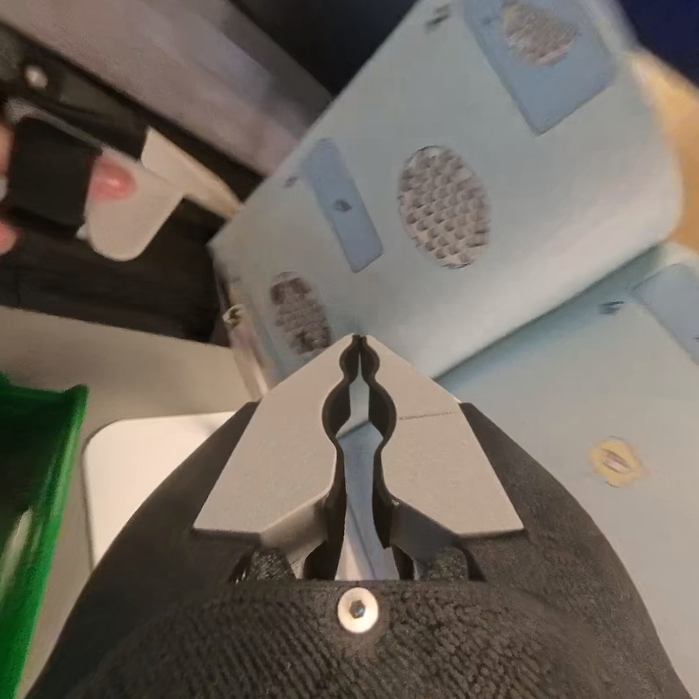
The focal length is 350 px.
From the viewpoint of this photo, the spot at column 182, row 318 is 137.9 centimetres away.
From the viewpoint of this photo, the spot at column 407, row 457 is 7.8 centimetres away.
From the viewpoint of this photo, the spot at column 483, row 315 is 14.1 centimetres away.
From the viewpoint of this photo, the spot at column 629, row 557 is 12.3 centimetres away.
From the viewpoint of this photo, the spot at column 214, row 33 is 189.9 centimetres away.
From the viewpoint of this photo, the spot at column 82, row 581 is 21.9 centimetres away.
